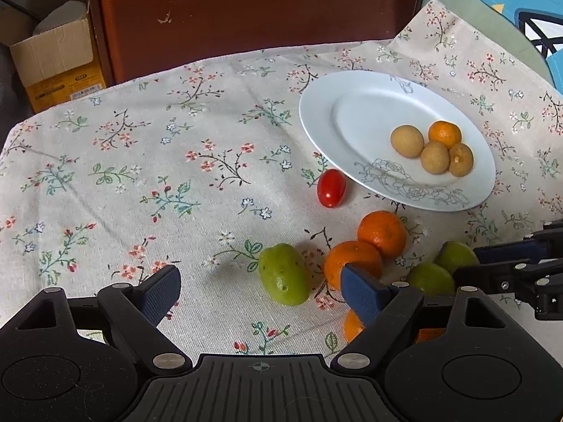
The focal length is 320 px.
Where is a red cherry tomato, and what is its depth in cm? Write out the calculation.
Location: (332, 181)
Opposite edges: (317, 185), (344, 190)
Size in the image = sqrt((344 - 317)^2 + (190 - 185)^2) = 27 px
Physical size: about 2.0 cm
Depth = focal length * physical size / size in the image = 320 * 2.0 / 27 = 23.7 cm
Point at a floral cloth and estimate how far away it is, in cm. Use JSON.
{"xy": [194, 167], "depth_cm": 24.2}
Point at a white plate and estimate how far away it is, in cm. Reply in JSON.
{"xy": [349, 112], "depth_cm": 29.6}
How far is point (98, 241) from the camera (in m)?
0.191
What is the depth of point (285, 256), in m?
0.167
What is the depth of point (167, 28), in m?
0.291
